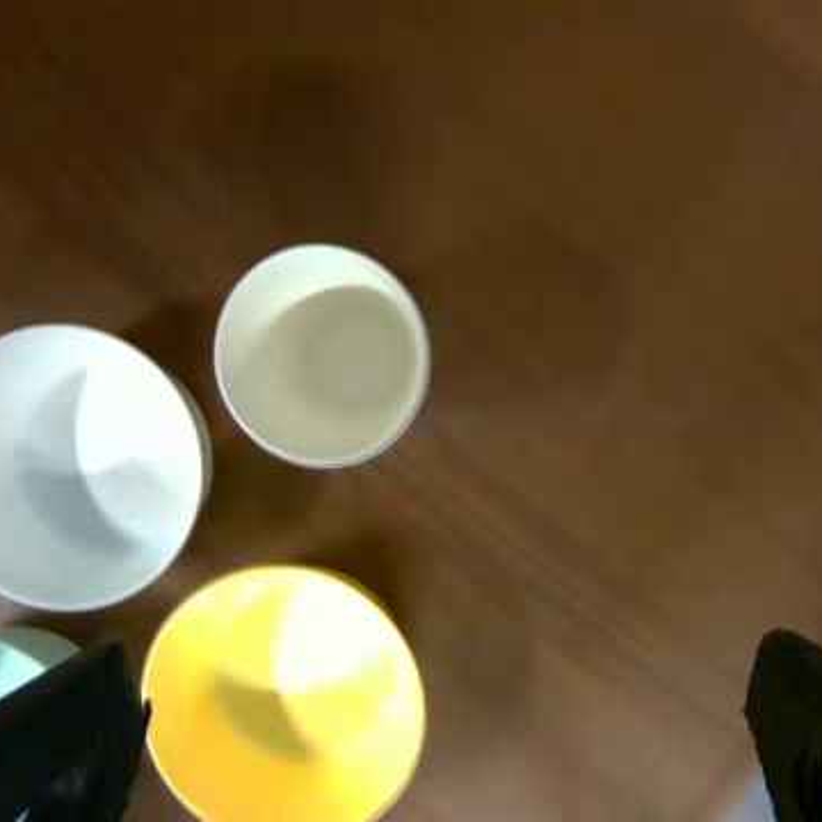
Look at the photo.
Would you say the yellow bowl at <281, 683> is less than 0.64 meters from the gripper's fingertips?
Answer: Yes
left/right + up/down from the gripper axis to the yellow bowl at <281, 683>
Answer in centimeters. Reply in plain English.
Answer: Aligning the claw with the yellow bowl at <281, 683> in the gripper's own frame takes 8.2 centimeters left and 20.1 centimeters down.
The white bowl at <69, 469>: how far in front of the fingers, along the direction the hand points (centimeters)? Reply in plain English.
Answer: The axial distance from the jaws to the white bowl at <69, 469> is 23.8 centimeters.
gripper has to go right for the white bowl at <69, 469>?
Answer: No
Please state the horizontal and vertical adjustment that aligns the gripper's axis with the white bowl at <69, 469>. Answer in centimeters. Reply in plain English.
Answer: The alignment correction needed for the white bowl at <69, 469> in the gripper frame is 18.6 centimeters left and 10.9 centimeters down.
